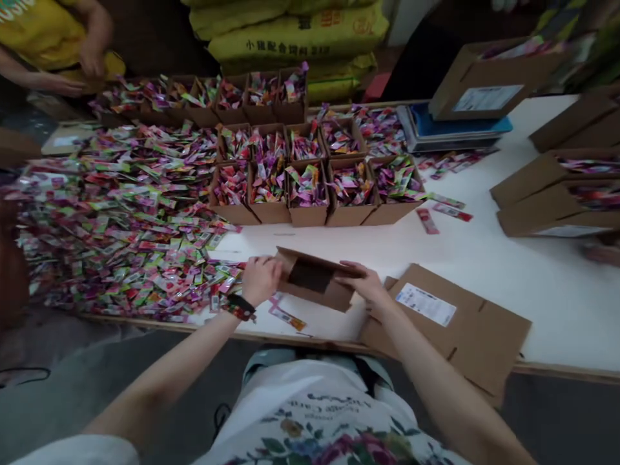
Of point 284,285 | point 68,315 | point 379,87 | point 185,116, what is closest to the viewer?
point 284,285

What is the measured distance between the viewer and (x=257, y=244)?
2.230 feet

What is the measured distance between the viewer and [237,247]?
2.196 ft

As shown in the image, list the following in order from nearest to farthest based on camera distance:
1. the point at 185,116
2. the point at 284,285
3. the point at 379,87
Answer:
the point at 284,285 → the point at 185,116 → the point at 379,87

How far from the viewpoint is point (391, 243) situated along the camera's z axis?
2.267 ft

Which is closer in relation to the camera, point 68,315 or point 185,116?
point 68,315

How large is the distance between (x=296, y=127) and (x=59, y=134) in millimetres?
1227

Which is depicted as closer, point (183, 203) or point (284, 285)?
point (284, 285)

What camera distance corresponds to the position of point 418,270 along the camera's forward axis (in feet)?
2.135

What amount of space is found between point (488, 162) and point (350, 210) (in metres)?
0.623

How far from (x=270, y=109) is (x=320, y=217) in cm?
55.9

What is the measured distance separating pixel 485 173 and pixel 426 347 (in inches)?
32.16

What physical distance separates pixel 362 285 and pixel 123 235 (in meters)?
0.736

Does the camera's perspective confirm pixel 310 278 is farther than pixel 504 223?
No

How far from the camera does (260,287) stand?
364 mm

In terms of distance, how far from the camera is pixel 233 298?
36.0cm

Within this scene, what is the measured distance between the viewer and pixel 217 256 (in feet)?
2.131

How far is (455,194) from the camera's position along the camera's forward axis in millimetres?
760

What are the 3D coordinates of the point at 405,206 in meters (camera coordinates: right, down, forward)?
(0.235, -0.085, 0.549)

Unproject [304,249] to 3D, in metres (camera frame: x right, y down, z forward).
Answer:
(-0.021, 0.074, 0.670)

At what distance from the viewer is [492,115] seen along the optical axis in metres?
0.698

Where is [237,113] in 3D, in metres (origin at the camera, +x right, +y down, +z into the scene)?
(-0.263, -0.568, 0.696)

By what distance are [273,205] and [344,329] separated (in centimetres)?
48.2
